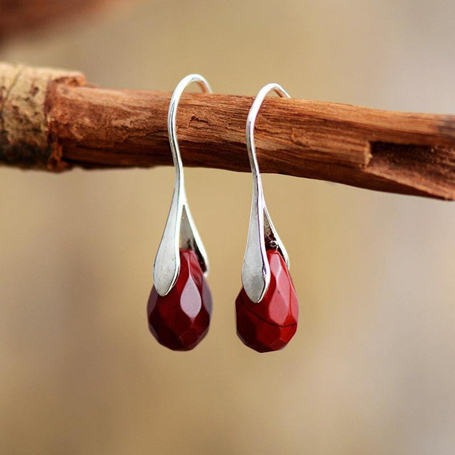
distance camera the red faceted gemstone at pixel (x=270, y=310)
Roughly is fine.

Roughly 131 mm

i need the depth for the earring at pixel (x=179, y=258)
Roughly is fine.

Roughly 135 mm

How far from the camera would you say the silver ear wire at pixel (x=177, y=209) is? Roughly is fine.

Roughly 134 mm

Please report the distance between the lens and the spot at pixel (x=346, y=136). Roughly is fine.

Roughly 130 mm

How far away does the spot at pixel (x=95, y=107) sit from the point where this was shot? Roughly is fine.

Roughly 148 mm

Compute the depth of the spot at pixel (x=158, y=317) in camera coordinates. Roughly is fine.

Roughly 137 mm

